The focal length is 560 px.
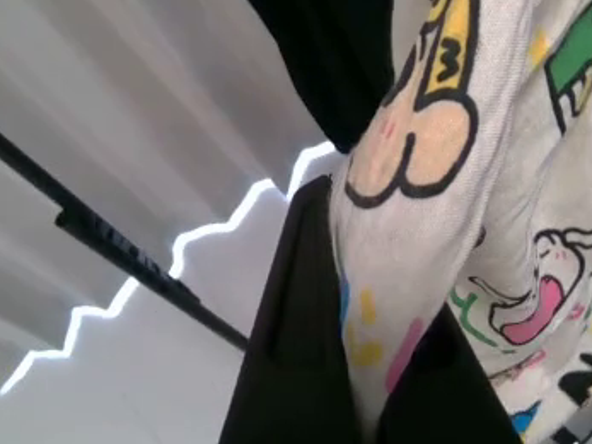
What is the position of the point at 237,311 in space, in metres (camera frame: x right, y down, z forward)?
(-0.138, 0.213, 1.352)

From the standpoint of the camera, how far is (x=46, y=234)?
132.0 cm

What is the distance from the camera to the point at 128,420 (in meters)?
1.29

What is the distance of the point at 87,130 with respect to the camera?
1.22 metres

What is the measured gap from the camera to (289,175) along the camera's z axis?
4.987ft

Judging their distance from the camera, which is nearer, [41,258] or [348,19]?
[348,19]

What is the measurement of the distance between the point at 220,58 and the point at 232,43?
4.4cm

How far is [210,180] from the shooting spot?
1476 mm

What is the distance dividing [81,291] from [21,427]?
0.36 meters

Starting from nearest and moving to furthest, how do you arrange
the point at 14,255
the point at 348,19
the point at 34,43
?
the point at 348,19, the point at 34,43, the point at 14,255

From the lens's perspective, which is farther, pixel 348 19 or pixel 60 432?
pixel 60 432

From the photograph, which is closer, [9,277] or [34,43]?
[34,43]

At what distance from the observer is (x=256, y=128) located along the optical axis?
4.730ft

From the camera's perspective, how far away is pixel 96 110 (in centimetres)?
120.0

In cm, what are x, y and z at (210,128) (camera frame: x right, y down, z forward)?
(-20.9, -23.1, 137.5)

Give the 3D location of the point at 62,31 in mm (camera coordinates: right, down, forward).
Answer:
(-448, -367, 1059)

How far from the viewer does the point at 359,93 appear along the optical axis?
0.77 metres

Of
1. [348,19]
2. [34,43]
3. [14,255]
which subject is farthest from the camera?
[14,255]

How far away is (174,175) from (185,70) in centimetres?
28.1

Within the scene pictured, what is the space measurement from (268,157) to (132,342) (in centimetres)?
59.4

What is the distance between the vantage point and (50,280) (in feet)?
4.65

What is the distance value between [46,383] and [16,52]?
32.81 inches

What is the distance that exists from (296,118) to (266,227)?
0.30 meters
